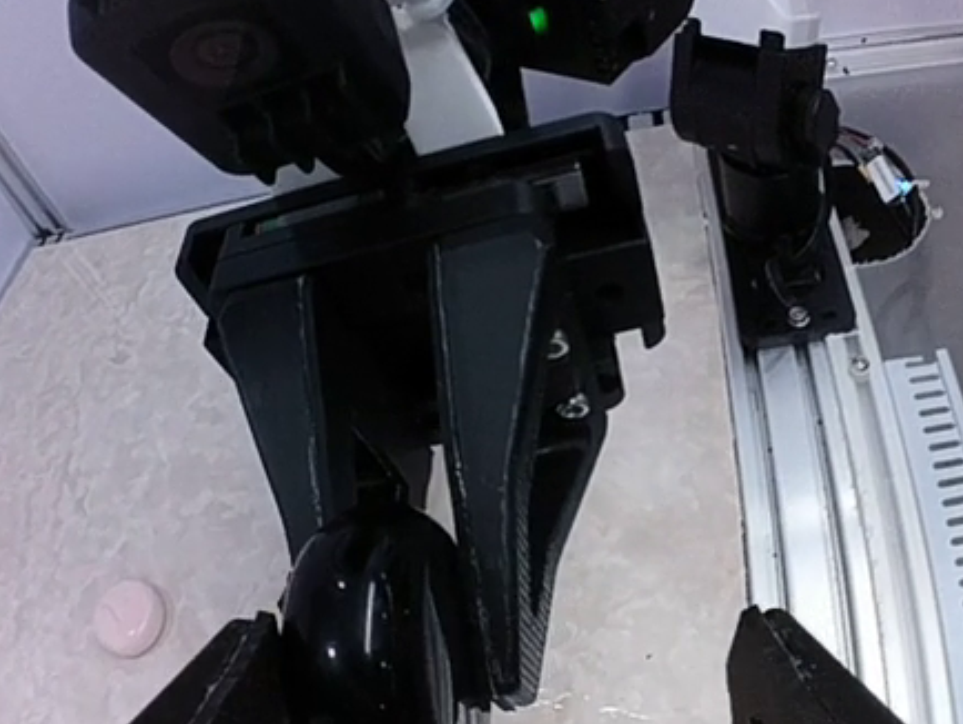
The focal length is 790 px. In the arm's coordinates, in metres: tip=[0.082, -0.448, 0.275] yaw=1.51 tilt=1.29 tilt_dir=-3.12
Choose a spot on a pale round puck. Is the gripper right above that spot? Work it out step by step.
Pale round puck: pixel (127, 620)
Going straight down, the gripper lands at: (539, 691)
Offset right in the image ~ -0.302 m
Offset up in the image ~ 0.119 m
Image right, in the arm's axes = (cos(yaw), sin(yaw)) = (cos(1.51), sin(1.51)) = (0.061, 0.998)
Image up, in the arm's axes = (-sin(yaw), cos(yaw)) = (-0.998, 0.061)
Move = offset right * image right + offset up * image up = -0.302 * (0.061, 0.998) + 0.119 * (-0.998, 0.061) = (-0.137, -0.294) m
New position = tip + move = (0.082, -0.448) + (-0.137, -0.294) = (-0.055, -0.742) m
Distance to move = sqrt((-0.137)**2 + (-0.294)**2) = 0.324 m
Lined up (within 0.02 m)? 0.324 >= 0.02, so no
